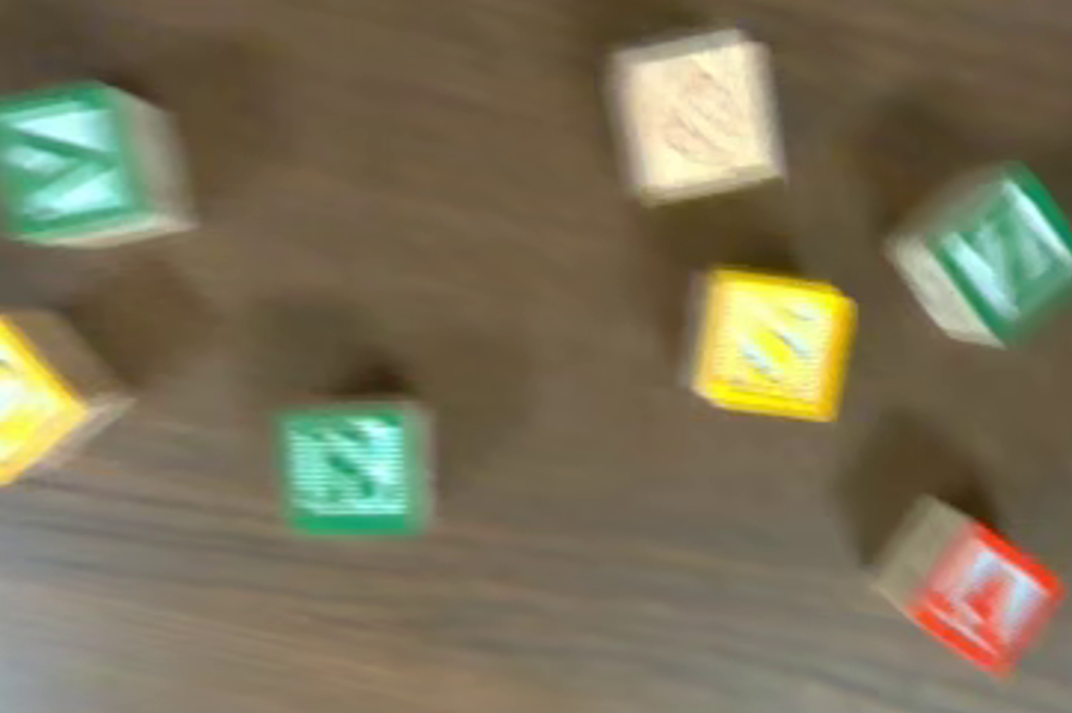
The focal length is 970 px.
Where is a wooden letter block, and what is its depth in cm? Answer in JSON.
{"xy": [972, 589], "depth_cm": 24.7}
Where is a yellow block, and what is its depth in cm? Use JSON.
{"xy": [776, 322], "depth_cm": 23.1}
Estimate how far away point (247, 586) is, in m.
0.269
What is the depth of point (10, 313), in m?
0.228
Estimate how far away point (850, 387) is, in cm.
26.7
